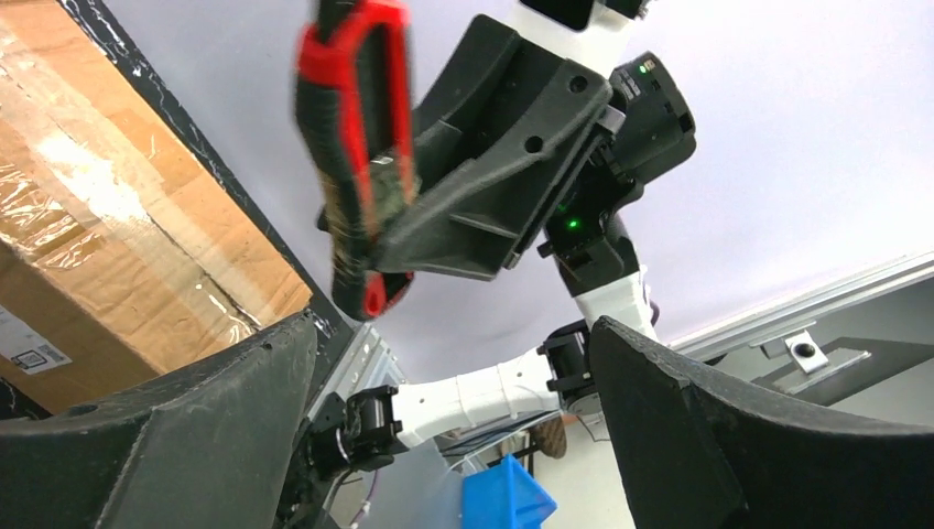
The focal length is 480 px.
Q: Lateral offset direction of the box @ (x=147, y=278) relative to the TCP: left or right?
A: left
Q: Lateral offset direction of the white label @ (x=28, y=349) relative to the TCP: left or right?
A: left
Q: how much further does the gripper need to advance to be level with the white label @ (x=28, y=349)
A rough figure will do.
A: about 9 centimetres
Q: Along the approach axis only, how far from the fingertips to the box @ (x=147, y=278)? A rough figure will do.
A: about 10 centimetres
